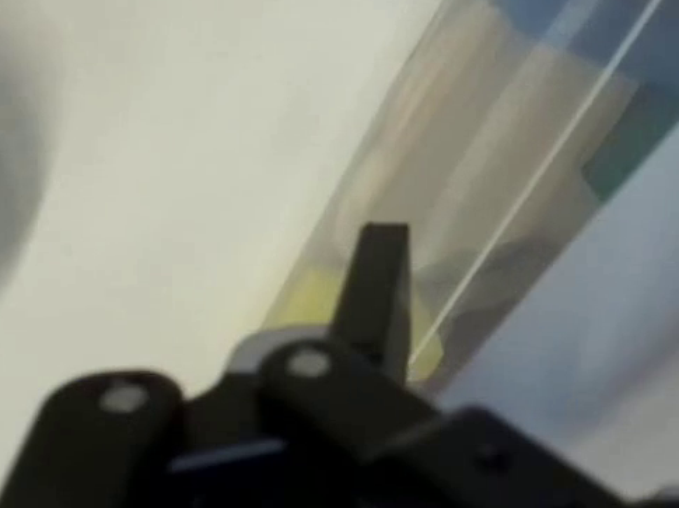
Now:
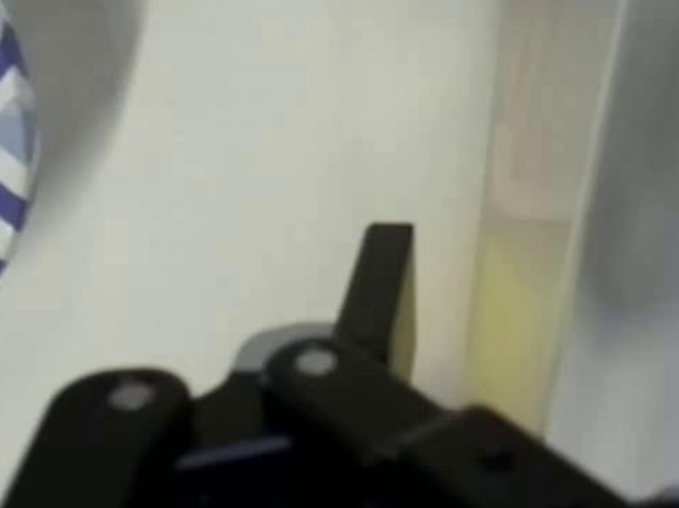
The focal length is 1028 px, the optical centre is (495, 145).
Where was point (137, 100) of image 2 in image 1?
[38, 256]
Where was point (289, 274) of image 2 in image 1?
hidden
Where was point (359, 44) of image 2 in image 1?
[258, 204]
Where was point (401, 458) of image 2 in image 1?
on the gripper
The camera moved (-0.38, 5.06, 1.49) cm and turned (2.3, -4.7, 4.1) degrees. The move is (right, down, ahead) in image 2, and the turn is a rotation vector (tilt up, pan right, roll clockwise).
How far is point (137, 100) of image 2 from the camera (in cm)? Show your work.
Same point in image 1: (38, 256)
Lens distortion: small
With the camera's turn undone = (38, 256) rotated by (-2.3, 4.7, -4.1) degrees = (144, 322)
Parallax in y = 322 - 100 = 222 px
Pixels from centre = 322 - 145 = 177 px
Depth = (focal length · move down - pixels from centre · move ahead) / parallax = (1028 · 5.06 - 177 · 1.49) / 222 = (5201.68 - 263.73) / 222 = 4937.95 / 222 = 22.2 cm
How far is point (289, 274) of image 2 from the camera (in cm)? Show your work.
Same point in image 1: hidden, so can't triangulate
Depth by eye ≈ 27.0 cm
